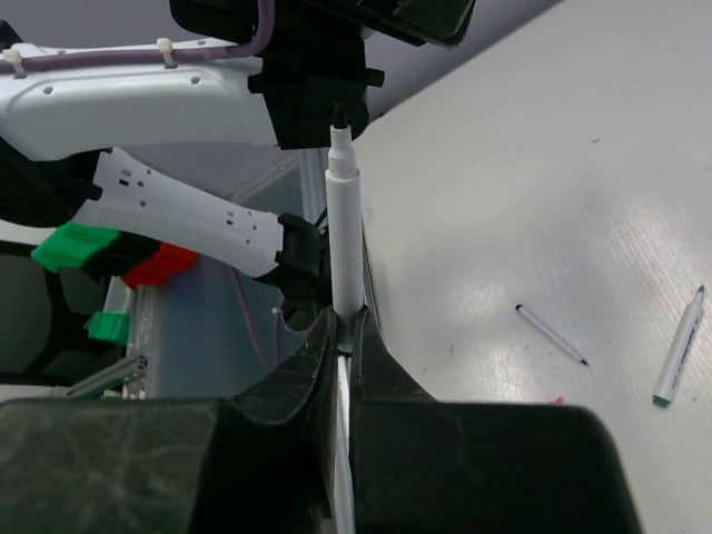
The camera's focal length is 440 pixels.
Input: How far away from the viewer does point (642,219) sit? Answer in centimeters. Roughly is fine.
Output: Around 43 cm.
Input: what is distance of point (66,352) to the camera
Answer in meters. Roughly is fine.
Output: About 1.31 m.
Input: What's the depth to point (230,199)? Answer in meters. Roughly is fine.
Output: Looks like 0.86 m.
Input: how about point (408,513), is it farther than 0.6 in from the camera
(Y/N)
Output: Y
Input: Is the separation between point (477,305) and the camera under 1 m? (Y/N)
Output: Y
